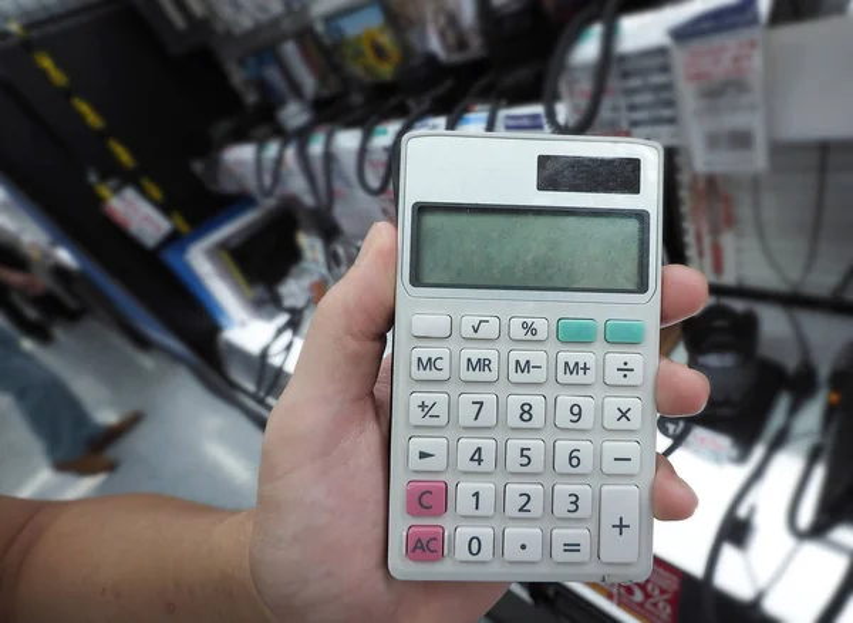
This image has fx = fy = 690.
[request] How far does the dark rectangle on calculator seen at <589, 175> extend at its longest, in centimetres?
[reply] 2.7 centimetres
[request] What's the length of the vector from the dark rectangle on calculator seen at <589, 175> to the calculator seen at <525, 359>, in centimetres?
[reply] 5.3 centimetres
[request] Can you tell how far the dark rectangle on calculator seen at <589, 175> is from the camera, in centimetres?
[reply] 18.7 centimetres
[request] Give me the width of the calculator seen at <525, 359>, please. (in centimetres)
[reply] 7.1 centimetres
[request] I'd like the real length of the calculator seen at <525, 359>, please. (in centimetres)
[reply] 12.1 centimetres
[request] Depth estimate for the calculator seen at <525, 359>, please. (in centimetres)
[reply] 18.8 centimetres
